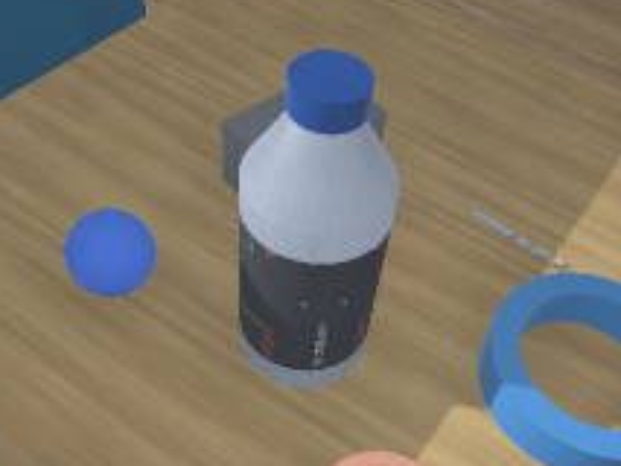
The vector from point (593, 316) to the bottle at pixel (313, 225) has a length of 7.4 in.
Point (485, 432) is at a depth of 13.3 in.
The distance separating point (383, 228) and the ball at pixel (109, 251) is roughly 5.4 in.
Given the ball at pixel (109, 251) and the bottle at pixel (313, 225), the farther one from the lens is the ball.
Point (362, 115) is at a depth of 10.1 in.
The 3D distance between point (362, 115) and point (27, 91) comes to 11.7 in.
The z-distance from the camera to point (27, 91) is 18.8 in.
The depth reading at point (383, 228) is 11.2 in.
